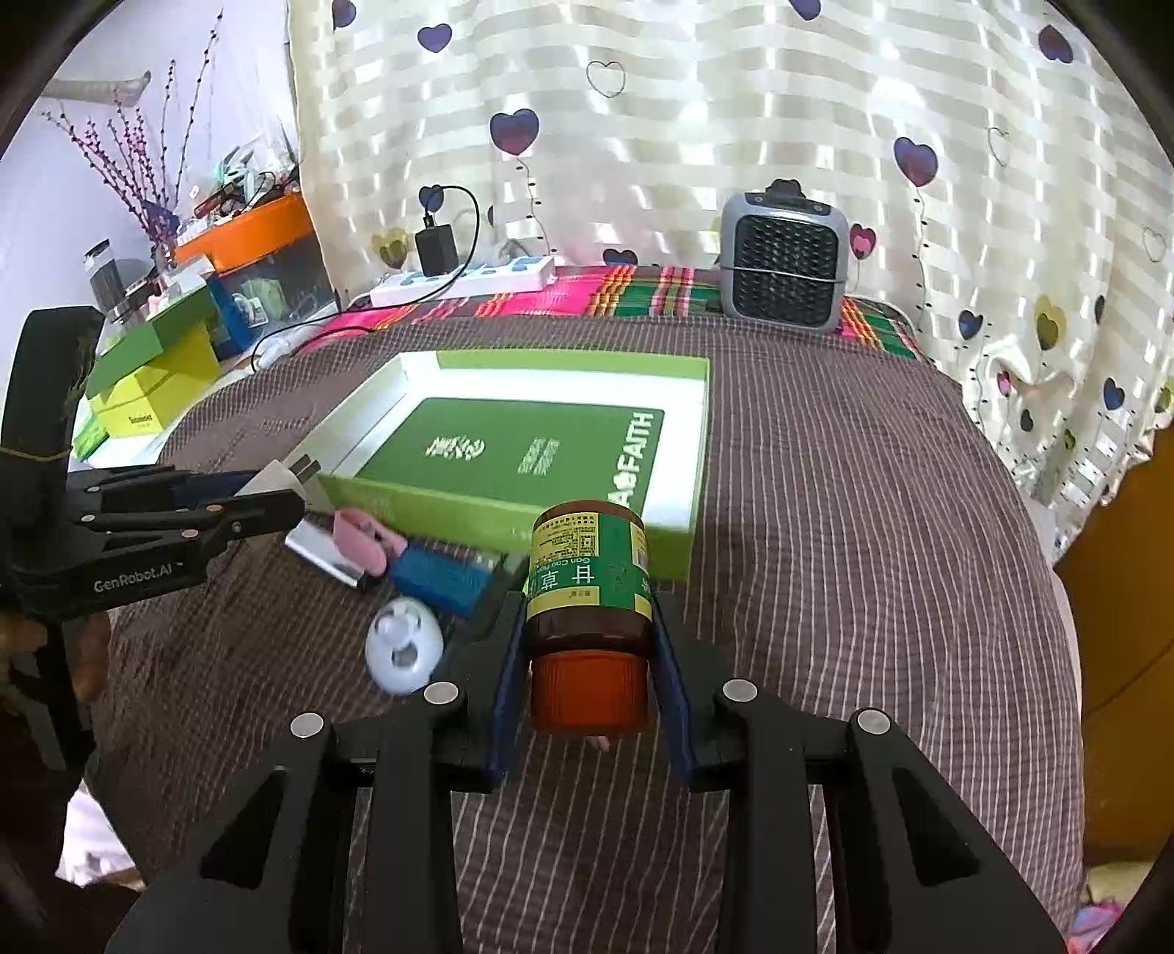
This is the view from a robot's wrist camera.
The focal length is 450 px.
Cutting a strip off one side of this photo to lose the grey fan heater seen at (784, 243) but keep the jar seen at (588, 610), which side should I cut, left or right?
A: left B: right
B
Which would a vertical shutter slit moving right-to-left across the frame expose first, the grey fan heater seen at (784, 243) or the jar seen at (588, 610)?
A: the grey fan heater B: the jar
A
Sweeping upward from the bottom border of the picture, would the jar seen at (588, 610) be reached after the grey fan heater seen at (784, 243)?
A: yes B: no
B
